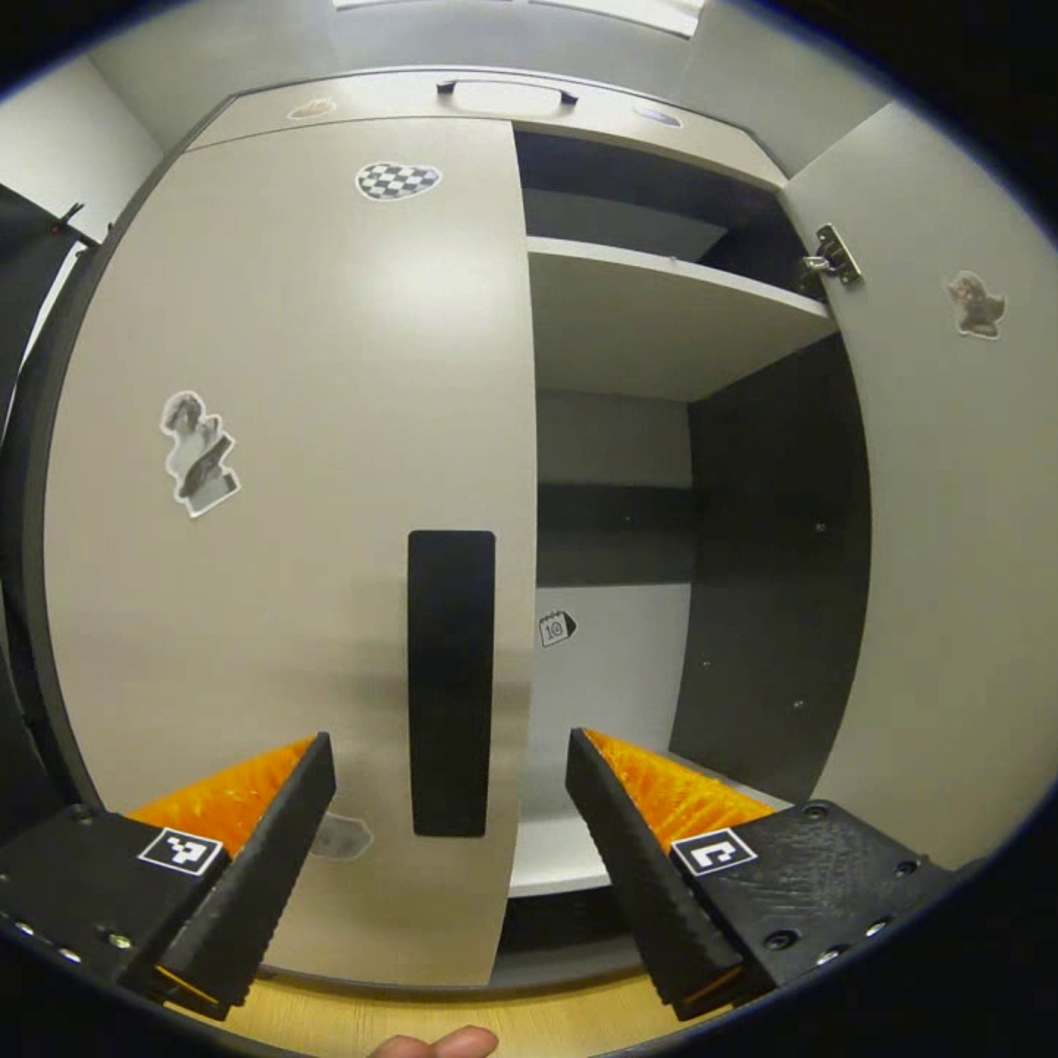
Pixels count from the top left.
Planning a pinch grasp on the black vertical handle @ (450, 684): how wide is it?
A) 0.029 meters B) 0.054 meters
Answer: A
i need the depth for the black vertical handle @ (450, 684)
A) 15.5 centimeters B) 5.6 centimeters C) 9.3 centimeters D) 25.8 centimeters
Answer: A
